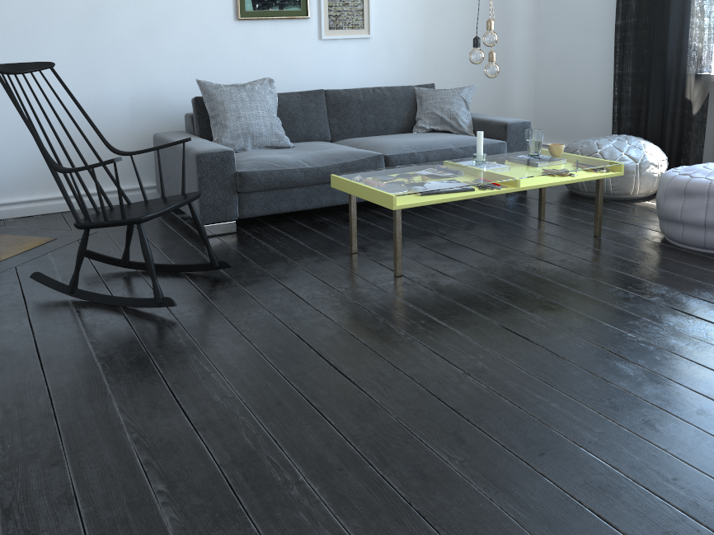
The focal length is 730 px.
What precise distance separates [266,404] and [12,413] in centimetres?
76

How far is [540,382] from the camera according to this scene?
2.36 metres

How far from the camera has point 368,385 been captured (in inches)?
92.5

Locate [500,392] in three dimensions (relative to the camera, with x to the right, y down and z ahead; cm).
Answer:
(44, 38, 229)

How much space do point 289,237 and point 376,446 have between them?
2123mm

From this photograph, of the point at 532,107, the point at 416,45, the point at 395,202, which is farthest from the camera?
the point at 532,107

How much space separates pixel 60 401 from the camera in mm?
2278

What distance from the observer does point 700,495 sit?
5.92ft

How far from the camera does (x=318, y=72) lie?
5318mm

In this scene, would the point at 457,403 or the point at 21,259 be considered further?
the point at 21,259

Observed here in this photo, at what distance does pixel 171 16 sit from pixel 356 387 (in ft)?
11.0

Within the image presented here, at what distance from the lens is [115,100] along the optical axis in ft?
15.3

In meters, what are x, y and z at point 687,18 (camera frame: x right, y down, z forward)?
(2.23, -1.67, 4.79)

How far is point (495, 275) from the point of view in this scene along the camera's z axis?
3.34m

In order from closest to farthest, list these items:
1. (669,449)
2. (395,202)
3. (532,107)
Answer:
(669,449) → (395,202) → (532,107)

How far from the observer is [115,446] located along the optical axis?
6.68 feet

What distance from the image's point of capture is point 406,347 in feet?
8.58

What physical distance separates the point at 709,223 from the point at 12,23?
4079 millimetres

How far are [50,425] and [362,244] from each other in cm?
202

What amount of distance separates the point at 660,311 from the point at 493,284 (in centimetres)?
67

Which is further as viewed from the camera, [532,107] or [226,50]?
[532,107]

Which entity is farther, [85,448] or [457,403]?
[457,403]

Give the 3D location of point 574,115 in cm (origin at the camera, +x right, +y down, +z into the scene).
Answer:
(181, -126, 600)
